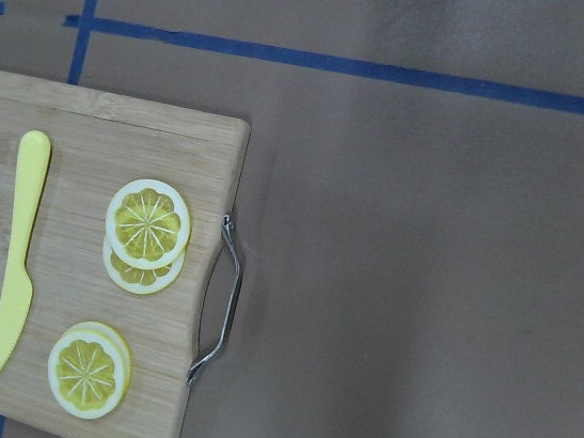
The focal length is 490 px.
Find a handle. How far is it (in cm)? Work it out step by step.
Position in the image: (34, 146)
Edge pixels: (18, 264), (37, 132)
Span in the image = sqrt((37 - 18)**2 + (264 - 132)**2) = 133 px
Real span ~ 9.1 cm
Depth = focal length * real span / span in the image = 490 * 9.1 / 133 = 33.5 cm
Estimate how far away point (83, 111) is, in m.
0.332
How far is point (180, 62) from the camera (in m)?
0.334
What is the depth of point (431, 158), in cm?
30.2
